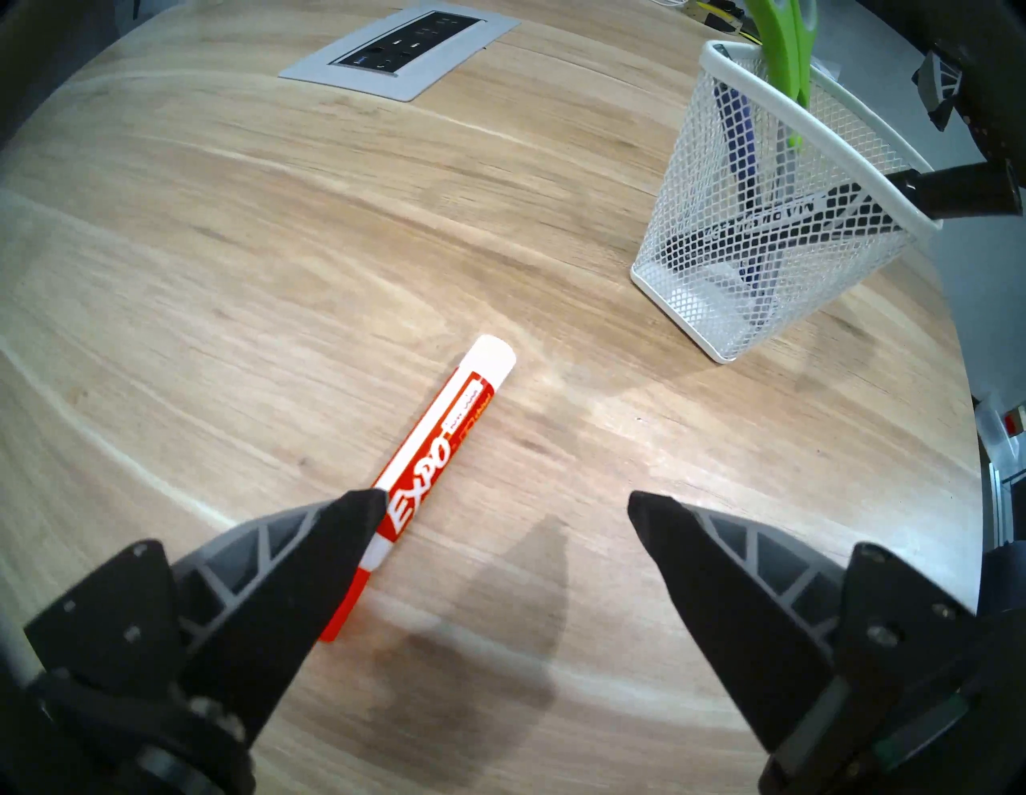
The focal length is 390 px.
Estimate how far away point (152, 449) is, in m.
0.13
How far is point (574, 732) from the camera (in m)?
0.11
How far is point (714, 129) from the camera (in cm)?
12.1
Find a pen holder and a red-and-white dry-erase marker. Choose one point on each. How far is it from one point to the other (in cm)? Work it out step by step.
Pen holder: pixel (778, 208), depth ≈ 11.9 cm
Red-and-white dry-erase marker: pixel (436, 437), depth ≈ 13.0 cm
Difference across the image ≈ 13.9 cm
Depth difference = 13.0 - 11.9 = 1.1 cm
Total distance = √(difference across the image² + depth difference²) = √(13.9² + 1.1²) = 13.9 cm
